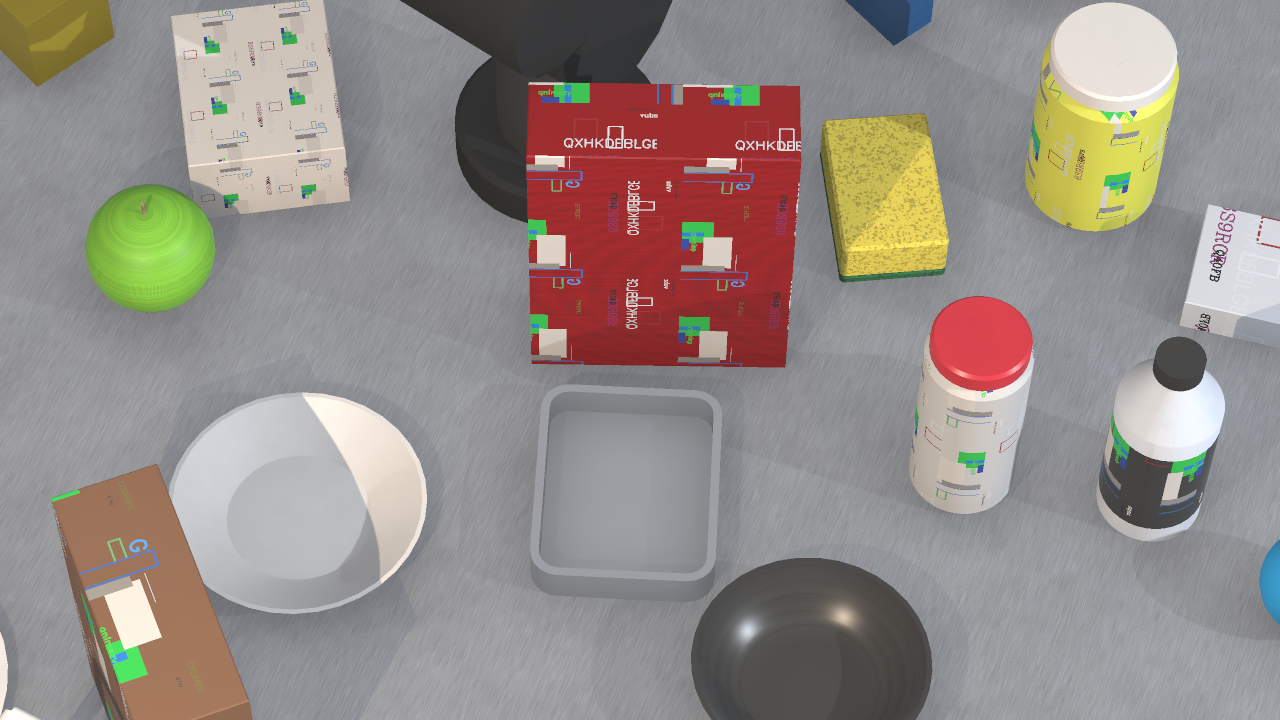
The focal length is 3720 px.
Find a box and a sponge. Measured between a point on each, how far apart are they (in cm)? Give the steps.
Box: at (260, 108), depth ≈ 239.2 cm
Sponge: at (883, 197), depth ≈ 238.4 cm
Difference across the image ≈ 40.4 cm
Depth difference = 239.2 − 238.4 = 0.8 cm
Distance = √(difference across the image² + depth difference²) = √(40.4² + 0.8²) = 40.4 cm
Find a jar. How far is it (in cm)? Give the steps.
Position in the image: (971, 404)
Edges: (918, 397), (1024, 412)
Size in the image = √((1024 − 918)² + (412 − 397)²) = 107 px
Physical size ≈ 6.3 cm
Depth = focal length × physical size / size in the image = 3720 × 6.3 / 107 = 219.0 cm
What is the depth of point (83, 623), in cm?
214.2
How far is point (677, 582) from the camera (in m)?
2.241
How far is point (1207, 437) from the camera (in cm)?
220.1
